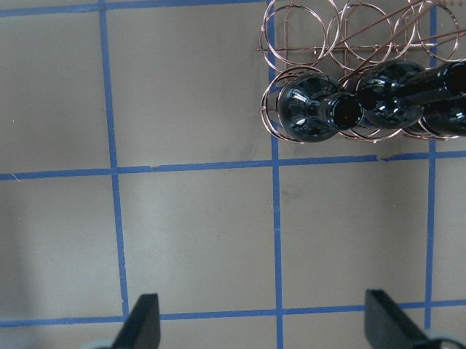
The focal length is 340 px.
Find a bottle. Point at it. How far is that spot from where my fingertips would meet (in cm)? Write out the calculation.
Where the fingertips would meet: at (259, 296), depth ≈ 16.0 cm
Bottle: at (314, 109), depth ≈ 32.0 cm
Ahead = object depth - fingertip depth = 32.0 - 16.0 = 16.0 cm
Right of the fingertips ≈ 6.4 cm
Down from the fingertips ≈ -11.9 cm
Distance = sqrt(ahead^2 + right^2 + down^2) = sqrt(16.0^2 + 6.4^2 + (-11.9)^2) = 20.9 cm
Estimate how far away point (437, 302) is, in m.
0.539
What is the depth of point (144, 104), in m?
0.503
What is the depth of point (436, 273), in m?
0.533
